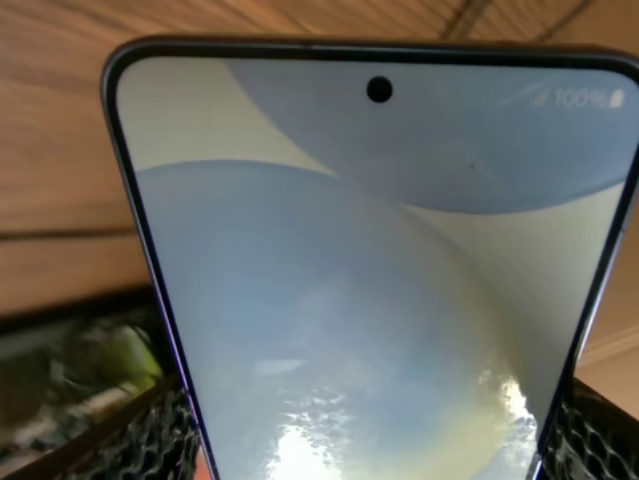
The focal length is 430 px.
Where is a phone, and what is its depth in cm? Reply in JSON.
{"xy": [382, 187], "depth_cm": 6.4}
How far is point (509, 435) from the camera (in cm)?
8.7
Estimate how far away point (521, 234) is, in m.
0.067
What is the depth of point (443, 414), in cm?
8.5
